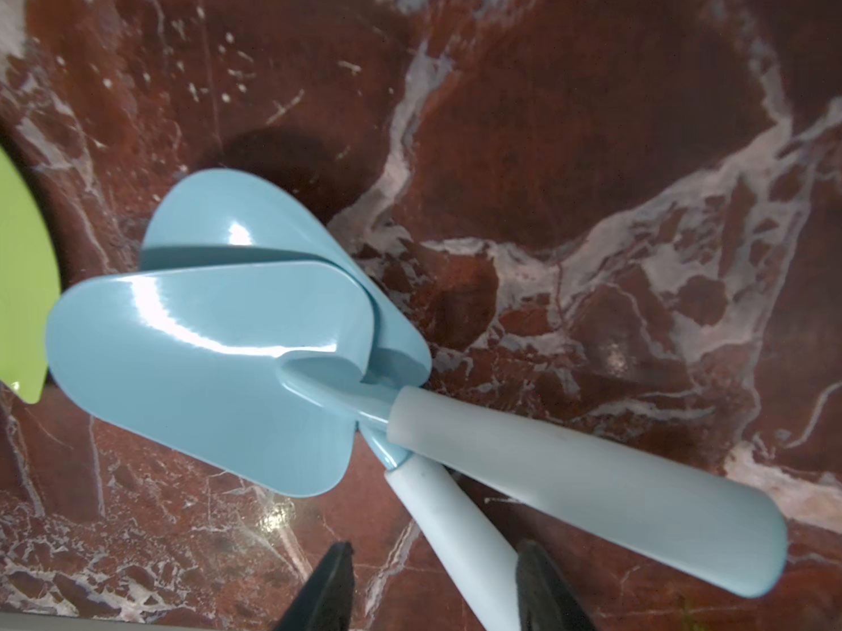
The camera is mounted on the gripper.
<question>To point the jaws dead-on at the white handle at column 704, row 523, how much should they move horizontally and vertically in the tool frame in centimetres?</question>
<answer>5.7 to the right, then 1.9 up</answer>
